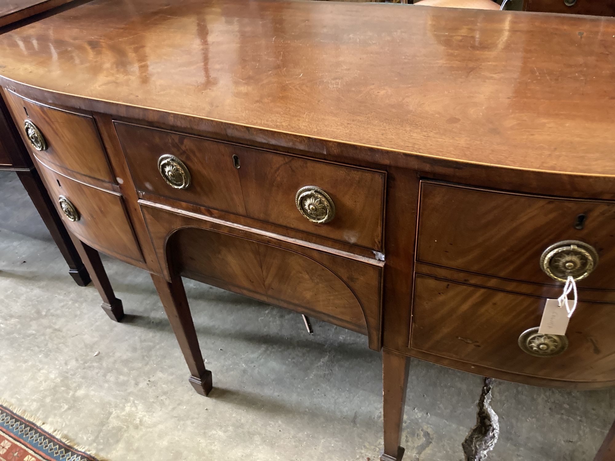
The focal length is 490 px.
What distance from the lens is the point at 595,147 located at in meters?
0.51

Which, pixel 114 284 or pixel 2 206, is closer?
pixel 114 284

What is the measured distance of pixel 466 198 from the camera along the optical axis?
1.80 feet

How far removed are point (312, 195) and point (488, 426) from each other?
2.45 ft

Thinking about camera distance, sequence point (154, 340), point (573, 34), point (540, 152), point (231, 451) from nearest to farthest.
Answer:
point (540, 152) < point (573, 34) < point (231, 451) < point (154, 340)

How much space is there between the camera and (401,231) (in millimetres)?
620

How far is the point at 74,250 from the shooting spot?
147cm

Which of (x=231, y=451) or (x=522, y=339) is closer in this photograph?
(x=522, y=339)

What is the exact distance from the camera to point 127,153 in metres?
0.77

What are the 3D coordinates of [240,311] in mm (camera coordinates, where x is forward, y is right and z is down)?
(1410, -193, 233)

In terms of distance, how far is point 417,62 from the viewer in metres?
0.74

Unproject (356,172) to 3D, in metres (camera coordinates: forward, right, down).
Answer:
(0.59, 0.06, -0.07)

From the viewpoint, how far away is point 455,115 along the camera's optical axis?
597mm

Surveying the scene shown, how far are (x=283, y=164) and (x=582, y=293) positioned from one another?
1.28 ft

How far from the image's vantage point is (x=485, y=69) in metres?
0.69

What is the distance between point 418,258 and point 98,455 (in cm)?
88

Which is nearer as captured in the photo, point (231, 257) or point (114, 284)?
point (231, 257)

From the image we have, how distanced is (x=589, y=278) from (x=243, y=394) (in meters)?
0.85

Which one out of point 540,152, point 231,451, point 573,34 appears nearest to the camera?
point 540,152

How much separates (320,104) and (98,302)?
1106mm

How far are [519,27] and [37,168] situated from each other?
1130 millimetres

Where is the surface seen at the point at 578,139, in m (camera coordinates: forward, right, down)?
(0.53, 0.29, -0.10)

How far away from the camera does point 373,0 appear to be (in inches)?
71.6
